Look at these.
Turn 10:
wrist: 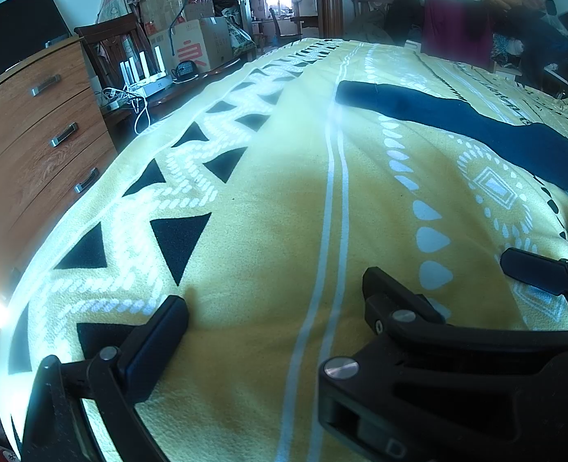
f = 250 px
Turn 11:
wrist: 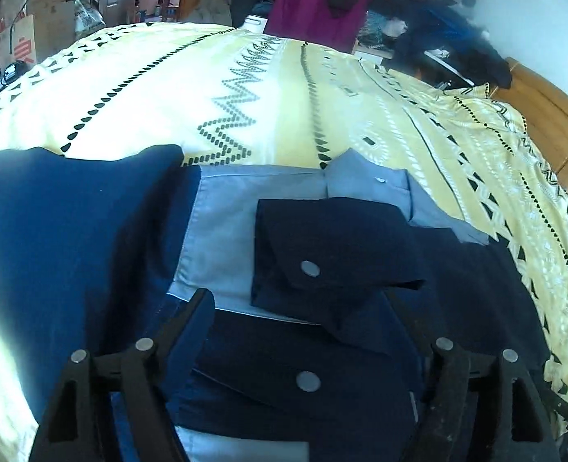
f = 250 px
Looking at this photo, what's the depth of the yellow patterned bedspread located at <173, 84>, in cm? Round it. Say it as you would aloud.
thirty-three centimetres
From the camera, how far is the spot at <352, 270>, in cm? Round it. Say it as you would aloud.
nineteen centimetres
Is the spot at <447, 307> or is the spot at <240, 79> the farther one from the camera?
the spot at <240, 79>
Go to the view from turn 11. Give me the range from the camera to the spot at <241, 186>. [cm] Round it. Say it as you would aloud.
twenty-three centimetres
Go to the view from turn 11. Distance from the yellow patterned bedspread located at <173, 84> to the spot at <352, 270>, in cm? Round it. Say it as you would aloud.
thirty-seven centimetres
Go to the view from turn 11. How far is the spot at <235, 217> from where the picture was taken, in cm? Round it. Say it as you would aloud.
twenty centimetres
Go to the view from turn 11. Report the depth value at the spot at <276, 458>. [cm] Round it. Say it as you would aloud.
ten centimetres
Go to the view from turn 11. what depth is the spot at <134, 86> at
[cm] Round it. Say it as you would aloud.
thirty-one centimetres
